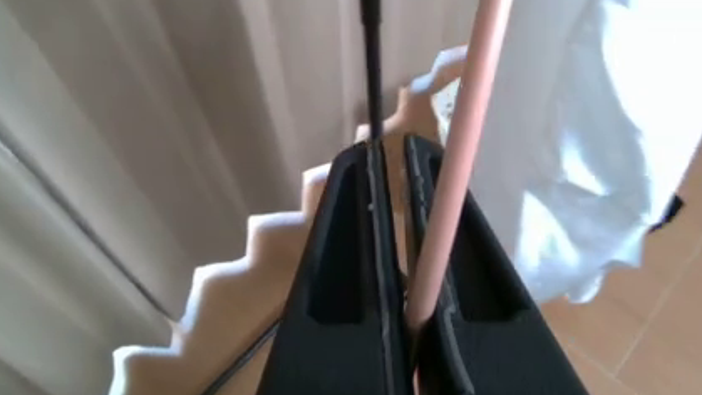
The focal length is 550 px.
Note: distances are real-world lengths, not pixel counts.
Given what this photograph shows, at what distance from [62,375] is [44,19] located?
2.329ft

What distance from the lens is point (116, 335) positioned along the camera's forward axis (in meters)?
1.156

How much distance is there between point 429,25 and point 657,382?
3.300ft

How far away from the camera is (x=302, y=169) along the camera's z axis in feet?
4.508

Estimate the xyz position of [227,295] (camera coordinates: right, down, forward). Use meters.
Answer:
(-0.304, 0.237, 1.343)

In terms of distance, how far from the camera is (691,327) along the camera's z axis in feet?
4.019

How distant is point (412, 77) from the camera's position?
1571 mm

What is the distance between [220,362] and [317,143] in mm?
576

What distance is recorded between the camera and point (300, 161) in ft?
4.419

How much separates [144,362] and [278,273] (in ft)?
1.201

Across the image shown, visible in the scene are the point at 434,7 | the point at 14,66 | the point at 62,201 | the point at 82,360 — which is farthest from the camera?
the point at 434,7

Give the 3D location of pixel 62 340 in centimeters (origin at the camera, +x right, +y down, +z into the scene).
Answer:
(-55.0, 27.2, 104.3)

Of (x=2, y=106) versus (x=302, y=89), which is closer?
(x=2, y=106)

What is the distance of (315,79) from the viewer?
122.6 cm

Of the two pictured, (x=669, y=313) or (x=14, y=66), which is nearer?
(x=14, y=66)

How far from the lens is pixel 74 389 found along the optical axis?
43.73 inches

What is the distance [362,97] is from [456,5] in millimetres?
387

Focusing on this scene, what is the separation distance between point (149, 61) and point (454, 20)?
3.256ft

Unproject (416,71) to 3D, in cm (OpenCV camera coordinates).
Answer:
(18.3, -36.4, 155.9)

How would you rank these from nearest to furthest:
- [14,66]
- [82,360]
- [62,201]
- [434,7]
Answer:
[14,66] < [62,201] < [82,360] < [434,7]

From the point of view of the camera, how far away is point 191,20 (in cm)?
86.3

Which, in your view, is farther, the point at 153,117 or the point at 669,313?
the point at 669,313

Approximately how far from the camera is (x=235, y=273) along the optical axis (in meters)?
1.372
